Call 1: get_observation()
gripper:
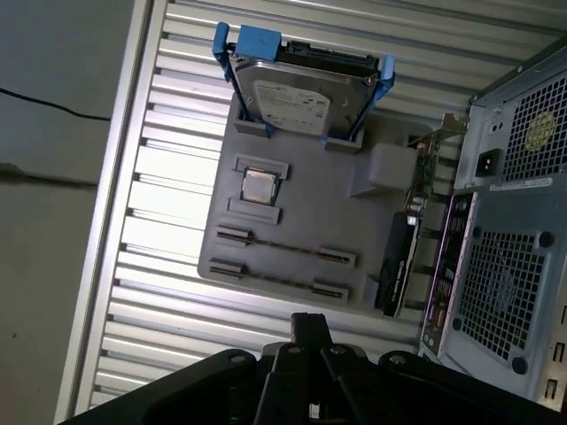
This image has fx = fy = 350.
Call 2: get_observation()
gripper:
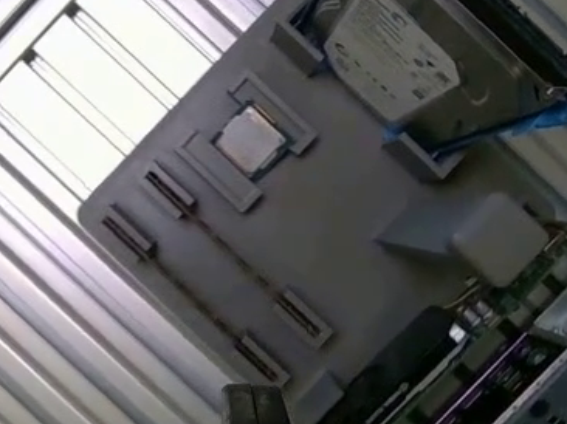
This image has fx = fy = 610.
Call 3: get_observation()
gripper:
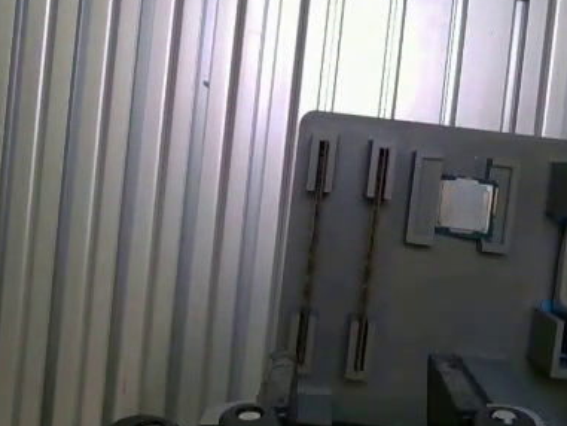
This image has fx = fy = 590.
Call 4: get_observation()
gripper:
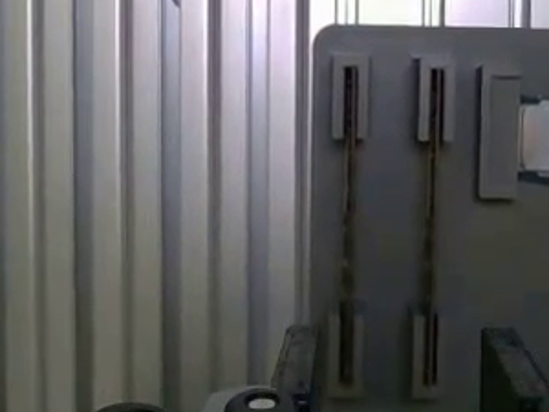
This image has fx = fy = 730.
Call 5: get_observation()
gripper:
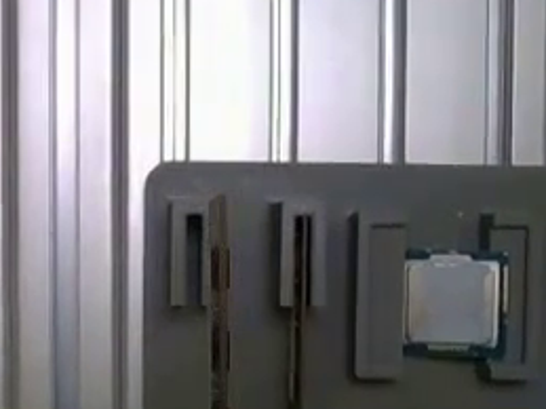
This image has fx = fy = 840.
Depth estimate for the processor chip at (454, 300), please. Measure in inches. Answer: Its depth is about 11.5 inches.
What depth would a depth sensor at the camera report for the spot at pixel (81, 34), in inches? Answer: Depth: 11.6 inches.
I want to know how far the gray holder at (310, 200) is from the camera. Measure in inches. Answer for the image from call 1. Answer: Somewhere near 14.5 inches.
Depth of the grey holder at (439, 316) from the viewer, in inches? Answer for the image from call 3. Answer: I'd estimate 14.5 inches.
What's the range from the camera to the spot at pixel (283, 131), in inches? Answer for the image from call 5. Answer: Maybe 12.0 inches.
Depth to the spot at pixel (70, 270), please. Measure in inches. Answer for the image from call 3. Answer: Its depth is about 15.2 inches.
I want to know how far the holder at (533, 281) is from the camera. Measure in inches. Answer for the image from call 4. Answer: 12.6 inches.
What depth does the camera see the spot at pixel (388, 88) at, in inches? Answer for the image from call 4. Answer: Roughly 12.2 inches from the viewpoint.
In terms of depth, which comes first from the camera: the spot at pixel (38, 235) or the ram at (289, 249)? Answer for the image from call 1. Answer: The ram at (289, 249) is closest.
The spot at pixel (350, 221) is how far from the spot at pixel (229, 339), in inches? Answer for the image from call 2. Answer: It comes to 4.0 inches.
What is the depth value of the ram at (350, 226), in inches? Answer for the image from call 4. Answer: The depth is 12.7 inches.
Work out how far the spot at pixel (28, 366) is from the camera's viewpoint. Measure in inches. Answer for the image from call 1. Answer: Its depth is about 46.9 inches.
